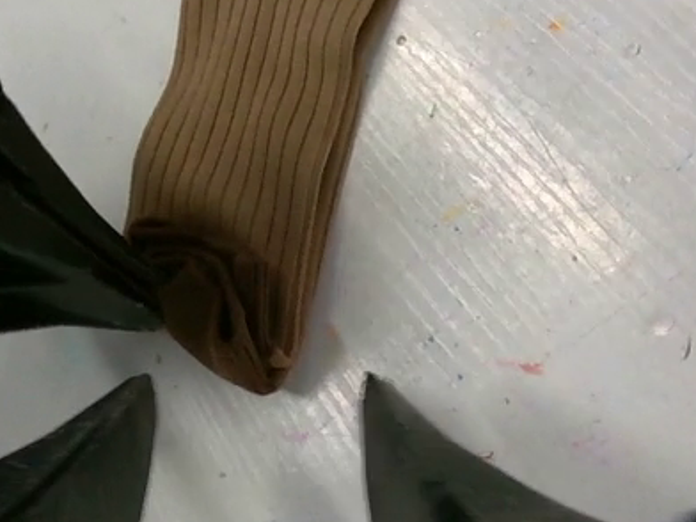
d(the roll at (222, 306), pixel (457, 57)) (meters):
0.099
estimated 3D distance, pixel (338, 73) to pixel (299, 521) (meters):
0.136
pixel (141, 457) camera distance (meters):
0.131
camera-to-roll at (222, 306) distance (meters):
0.202
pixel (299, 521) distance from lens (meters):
0.199
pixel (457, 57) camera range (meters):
0.210
